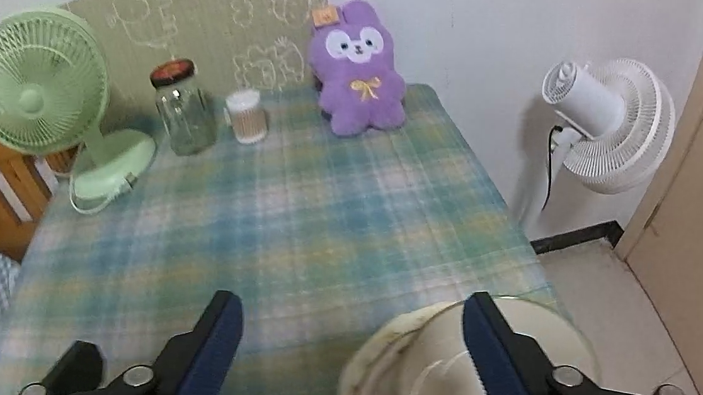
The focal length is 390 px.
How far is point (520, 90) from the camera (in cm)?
77.9
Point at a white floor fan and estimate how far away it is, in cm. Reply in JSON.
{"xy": [614, 139], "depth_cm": 60.5}
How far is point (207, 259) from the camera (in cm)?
43.4
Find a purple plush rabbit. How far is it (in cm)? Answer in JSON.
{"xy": [348, 51], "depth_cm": 56.1}
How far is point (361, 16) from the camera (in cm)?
58.1
